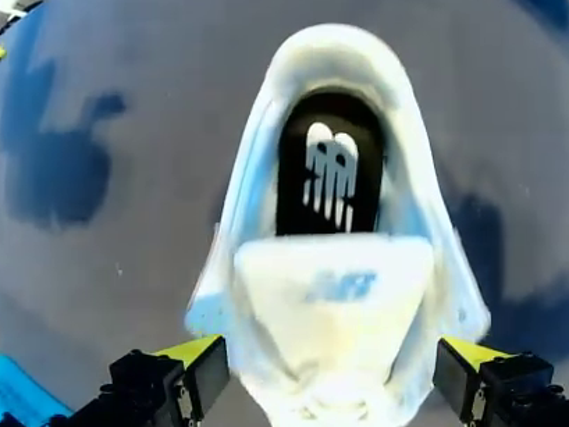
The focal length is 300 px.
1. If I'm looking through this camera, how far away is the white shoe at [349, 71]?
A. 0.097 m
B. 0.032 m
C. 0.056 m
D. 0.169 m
A
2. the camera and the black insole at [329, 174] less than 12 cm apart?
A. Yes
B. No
B
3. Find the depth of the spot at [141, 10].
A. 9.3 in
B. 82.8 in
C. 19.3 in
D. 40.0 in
A
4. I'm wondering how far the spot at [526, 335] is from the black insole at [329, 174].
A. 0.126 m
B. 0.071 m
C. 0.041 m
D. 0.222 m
D
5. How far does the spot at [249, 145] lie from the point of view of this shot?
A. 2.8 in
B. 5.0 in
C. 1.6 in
B
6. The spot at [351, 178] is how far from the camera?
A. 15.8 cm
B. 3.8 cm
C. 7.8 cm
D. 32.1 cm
A
